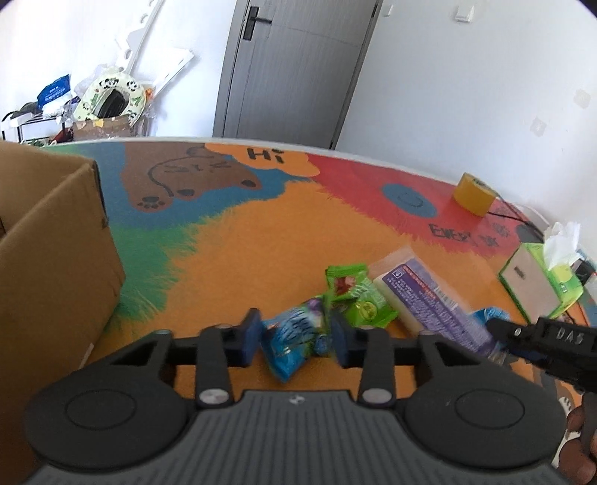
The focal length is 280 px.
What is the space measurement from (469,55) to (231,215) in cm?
111.7

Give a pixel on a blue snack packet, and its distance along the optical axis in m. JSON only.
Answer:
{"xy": [291, 347], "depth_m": 0.143}

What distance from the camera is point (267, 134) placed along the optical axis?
5.669ft

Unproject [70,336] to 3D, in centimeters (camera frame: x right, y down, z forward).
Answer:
(-10.1, 3.9, 9.0)

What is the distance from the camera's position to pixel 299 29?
1.27 m

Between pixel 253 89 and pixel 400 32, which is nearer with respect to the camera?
pixel 400 32

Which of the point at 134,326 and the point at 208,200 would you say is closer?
the point at 134,326

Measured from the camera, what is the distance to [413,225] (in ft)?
1.05

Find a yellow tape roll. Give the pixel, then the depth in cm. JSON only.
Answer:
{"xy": [474, 194], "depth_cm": 40.8}

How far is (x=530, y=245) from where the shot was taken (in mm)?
245

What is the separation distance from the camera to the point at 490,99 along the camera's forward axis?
67.3 cm

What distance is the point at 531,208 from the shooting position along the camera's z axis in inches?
22.37

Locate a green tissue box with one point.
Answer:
(537, 280)

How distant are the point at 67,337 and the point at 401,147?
1.36 m

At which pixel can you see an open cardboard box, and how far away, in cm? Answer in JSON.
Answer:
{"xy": [56, 243], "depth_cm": 7.8}

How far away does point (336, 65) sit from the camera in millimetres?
1473

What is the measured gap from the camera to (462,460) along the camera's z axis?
0.113 ft

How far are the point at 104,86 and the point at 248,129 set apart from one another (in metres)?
0.96

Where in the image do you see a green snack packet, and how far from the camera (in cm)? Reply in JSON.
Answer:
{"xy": [355, 295], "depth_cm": 17.6}

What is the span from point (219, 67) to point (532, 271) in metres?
1.71

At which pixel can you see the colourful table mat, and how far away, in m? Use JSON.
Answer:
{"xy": [243, 254], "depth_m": 0.217}

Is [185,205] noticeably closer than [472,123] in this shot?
Yes

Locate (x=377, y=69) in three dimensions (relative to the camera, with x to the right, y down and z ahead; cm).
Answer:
(47.5, -105.1, 132.4)
